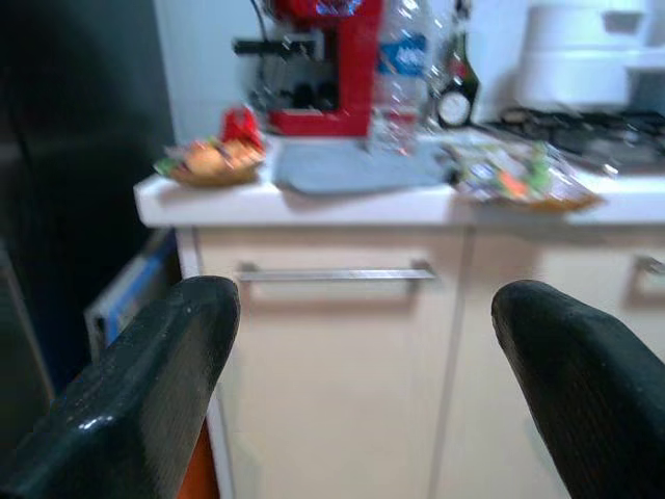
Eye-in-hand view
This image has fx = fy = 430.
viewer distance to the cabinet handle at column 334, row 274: 19.2 in
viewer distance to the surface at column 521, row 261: 19.3 in
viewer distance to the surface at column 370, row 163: 18.9 in
